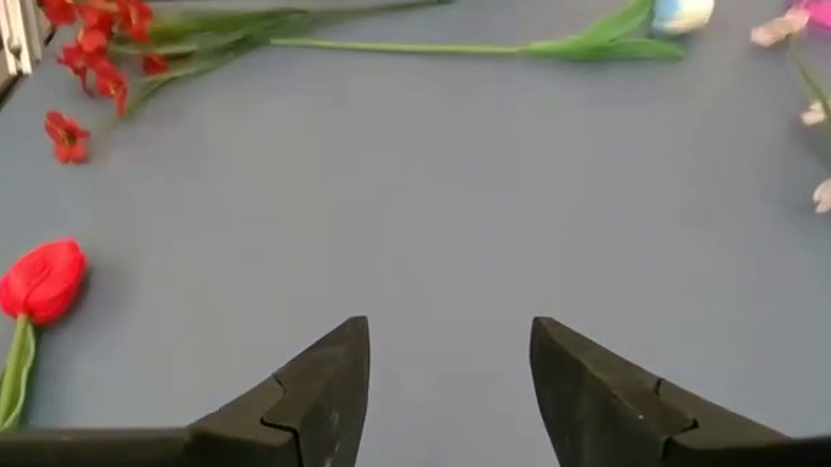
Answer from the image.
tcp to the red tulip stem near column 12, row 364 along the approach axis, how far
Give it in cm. Counting only the direction the gripper points, the red tulip stem near column 12, row 364 is ahead of the jaw tips by 8.4 centimetres.
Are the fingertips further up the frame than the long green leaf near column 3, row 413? Yes.
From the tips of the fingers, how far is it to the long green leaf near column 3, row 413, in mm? Distance from the claw tips to the long green leaf near column 3, row 413 is estimated at 213 millimetres.
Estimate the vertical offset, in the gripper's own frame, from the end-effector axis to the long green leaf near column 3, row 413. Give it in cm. The TCP, moving up or down in the gripper frame to center on the long green leaf near column 3, row 413, needs to go 7.7 centimetres down.
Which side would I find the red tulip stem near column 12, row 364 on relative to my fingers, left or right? To bring the tool in line with the red tulip stem near column 12, row 364, nudge it left.
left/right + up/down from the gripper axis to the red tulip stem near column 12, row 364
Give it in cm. The in-plane displacement from the gripper axis to the red tulip stem near column 12, row 364 amounts to 19.3 centimetres left and 6.3 centimetres down.
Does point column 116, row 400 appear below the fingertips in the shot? Yes.
